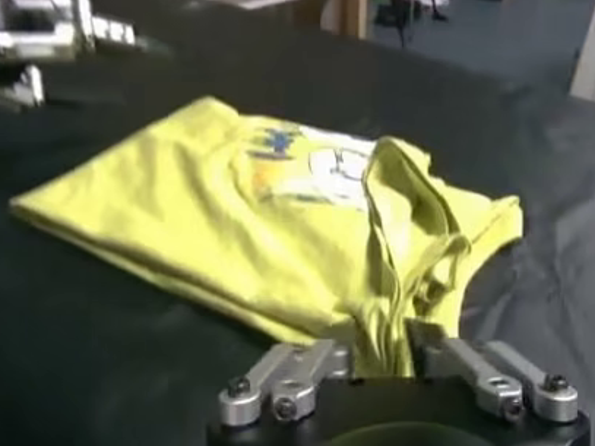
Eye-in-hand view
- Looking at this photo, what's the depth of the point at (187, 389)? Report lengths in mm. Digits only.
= 279
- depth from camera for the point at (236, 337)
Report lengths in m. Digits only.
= 0.306
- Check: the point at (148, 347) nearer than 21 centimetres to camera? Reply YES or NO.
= NO.
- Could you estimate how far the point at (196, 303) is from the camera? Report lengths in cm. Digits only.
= 32.7
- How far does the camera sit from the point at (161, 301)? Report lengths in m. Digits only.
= 0.332
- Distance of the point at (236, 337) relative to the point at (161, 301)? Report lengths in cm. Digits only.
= 6.0
